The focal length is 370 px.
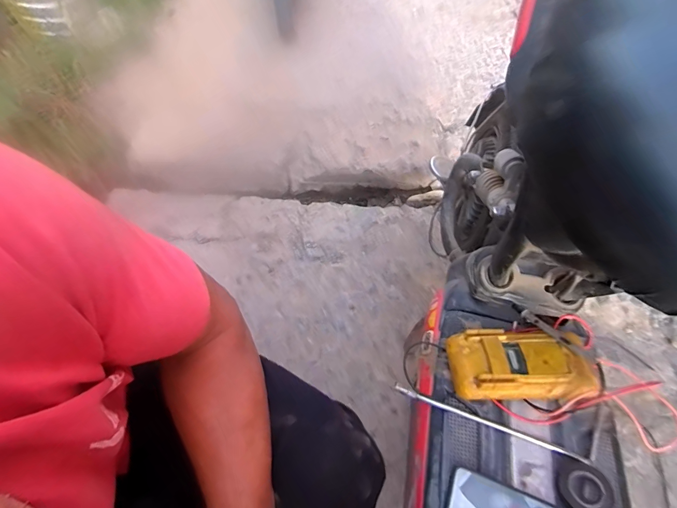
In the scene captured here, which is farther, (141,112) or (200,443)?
(141,112)

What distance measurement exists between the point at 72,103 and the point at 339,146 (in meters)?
0.91

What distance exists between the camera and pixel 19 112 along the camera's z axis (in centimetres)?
102.6

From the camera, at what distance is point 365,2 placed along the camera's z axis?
1.76 meters

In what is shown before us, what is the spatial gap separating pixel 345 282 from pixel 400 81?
3.046ft

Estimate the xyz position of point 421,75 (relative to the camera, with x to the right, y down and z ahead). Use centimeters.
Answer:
(34.2, -73.2, 151.1)

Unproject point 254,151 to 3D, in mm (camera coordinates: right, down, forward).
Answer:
(-289, -350, 1253)

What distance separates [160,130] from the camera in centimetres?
127.3

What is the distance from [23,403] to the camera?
0.526 ft

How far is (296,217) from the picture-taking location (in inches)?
44.67

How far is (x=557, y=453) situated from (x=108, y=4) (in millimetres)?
1928

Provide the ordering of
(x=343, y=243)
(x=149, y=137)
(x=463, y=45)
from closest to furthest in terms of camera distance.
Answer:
(x=343, y=243) → (x=149, y=137) → (x=463, y=45)

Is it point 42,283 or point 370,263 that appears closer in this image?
point 42,283

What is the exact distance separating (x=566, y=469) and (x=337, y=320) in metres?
0.58

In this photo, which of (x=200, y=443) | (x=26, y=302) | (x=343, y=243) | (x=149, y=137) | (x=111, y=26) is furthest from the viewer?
(x=111, y=26)

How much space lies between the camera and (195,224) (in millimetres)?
1054

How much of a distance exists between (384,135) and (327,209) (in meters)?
0.41

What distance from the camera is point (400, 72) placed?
1.51 metres

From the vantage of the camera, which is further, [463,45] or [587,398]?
[463,45]

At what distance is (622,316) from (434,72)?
112.9 centimetres

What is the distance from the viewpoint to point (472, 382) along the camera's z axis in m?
0.48

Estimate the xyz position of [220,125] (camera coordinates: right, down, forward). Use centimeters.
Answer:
(-42.0, -46.0, 130.7)

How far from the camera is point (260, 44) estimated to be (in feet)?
5.02
